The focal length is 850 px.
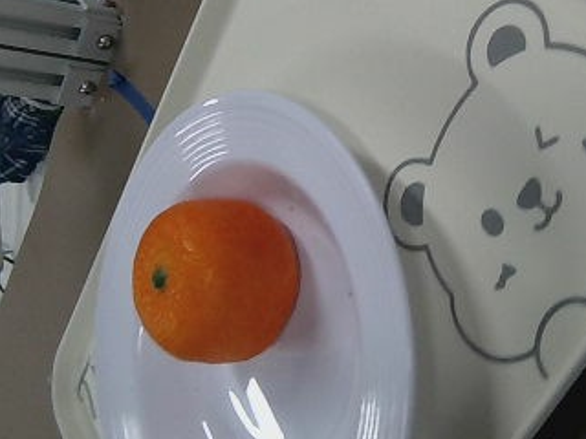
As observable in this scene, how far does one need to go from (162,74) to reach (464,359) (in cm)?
25.4

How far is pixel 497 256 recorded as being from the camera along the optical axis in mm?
294

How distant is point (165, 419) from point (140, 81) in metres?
0.19

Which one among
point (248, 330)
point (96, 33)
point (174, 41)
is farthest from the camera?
point (96, 33)

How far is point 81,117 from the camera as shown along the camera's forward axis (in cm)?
54.6

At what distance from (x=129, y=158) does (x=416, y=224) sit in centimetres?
22.9

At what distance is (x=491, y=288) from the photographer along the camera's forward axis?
295mm

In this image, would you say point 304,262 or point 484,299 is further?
point 304,262

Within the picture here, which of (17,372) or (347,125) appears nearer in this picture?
(347,125)

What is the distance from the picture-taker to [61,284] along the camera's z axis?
0.56m

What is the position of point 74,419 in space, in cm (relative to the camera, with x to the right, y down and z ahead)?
(-13.2, 12.1, 53.3)

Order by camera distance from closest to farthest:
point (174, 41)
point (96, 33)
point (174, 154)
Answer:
1. point (174, 154)
2. point (174, 41)
3. point (96, 33)

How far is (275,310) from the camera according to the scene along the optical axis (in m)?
0.36

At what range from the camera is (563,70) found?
0.897ft

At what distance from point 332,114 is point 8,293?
36.1 cm

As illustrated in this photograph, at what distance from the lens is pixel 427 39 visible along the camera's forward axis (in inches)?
12.64

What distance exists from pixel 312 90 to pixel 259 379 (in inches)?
5.35

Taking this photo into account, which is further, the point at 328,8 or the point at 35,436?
the point at 35,436

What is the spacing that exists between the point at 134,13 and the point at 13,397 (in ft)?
0.94

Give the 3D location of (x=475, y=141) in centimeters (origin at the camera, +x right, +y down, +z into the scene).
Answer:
(6.6, -2.8, 30.2)

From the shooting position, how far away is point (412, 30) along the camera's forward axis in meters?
0.33

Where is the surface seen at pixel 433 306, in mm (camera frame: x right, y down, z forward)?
(52, 32, 316)

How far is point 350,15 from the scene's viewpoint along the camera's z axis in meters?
0.35
